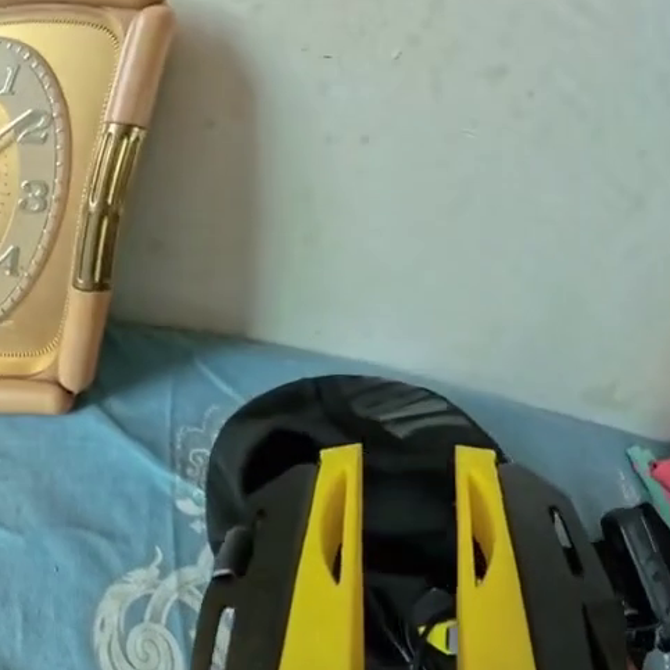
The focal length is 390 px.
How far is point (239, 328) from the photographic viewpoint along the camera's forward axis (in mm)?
539

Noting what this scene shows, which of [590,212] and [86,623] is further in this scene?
[590,212]

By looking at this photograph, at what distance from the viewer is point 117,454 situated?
1.169ft

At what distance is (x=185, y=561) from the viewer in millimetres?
305

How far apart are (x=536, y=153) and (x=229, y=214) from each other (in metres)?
0.353

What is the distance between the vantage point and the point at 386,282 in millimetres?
518

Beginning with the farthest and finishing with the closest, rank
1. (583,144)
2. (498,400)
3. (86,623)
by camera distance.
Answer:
(498,400), (583,144), (86,623)

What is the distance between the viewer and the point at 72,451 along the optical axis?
343 millimetres

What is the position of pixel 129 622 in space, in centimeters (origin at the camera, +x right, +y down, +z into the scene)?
(-18.9, 21.9, 24.8)

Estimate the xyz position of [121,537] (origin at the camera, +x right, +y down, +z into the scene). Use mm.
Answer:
(-205, 164, 300)

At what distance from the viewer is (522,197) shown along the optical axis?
0.450 meters

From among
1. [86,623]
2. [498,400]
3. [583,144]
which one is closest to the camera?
[86,623]

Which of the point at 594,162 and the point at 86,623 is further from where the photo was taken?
the point at 594,162

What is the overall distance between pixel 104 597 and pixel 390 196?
491 mm

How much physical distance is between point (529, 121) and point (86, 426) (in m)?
0.571

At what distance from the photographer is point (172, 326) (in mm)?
521

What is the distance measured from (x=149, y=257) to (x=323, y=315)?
0.235 meters

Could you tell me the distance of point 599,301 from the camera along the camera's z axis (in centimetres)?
55.0

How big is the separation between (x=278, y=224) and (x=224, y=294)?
115 mm

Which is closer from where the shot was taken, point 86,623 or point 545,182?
point 86,623

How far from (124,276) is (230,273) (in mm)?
135

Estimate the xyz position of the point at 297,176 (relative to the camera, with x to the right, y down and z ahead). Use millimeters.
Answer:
(-44, -174, 428)

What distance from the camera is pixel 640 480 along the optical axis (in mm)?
640
